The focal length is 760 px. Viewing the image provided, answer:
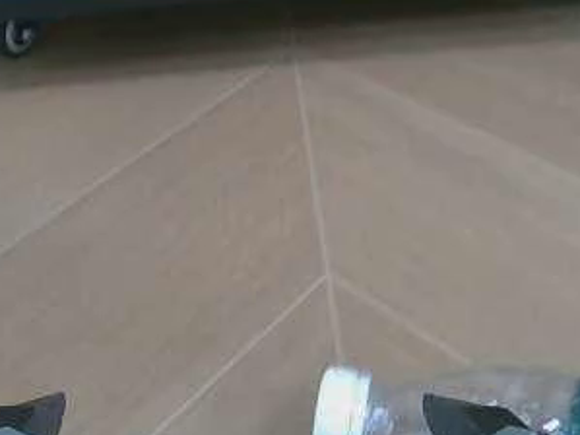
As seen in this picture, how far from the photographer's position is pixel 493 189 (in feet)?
1.378

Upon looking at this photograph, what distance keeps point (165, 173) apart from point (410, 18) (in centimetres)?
21.9

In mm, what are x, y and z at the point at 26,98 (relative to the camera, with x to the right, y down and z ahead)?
(-173, -78, 479)

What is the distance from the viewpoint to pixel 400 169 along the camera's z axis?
431 millimetres

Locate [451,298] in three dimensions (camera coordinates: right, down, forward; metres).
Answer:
(0.075, 0.039, 0.368)

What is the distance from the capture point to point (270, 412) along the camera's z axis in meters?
0.323

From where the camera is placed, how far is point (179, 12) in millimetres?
546

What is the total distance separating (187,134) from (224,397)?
18.2 cm

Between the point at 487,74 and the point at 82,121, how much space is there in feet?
0.839

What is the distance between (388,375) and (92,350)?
13.5 cm

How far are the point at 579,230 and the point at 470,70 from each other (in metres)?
0.141

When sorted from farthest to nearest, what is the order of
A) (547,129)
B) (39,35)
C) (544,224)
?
(39,35), (547,129), (544,224)

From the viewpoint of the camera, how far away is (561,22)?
532 mm

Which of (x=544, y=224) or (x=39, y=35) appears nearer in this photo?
(x=544, y=224)

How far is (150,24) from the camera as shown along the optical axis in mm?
537

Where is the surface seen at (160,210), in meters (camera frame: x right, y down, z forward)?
(-0.072, -0.004, 0.407)

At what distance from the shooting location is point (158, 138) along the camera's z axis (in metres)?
0.450

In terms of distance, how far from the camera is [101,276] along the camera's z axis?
0.375 meters

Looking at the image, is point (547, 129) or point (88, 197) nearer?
point (88, 197)

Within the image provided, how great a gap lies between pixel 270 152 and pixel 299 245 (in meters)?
0.074

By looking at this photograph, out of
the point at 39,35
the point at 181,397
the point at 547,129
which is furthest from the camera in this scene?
the point at 39,35

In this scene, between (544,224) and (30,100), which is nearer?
(544,224)

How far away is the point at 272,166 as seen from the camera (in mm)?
433
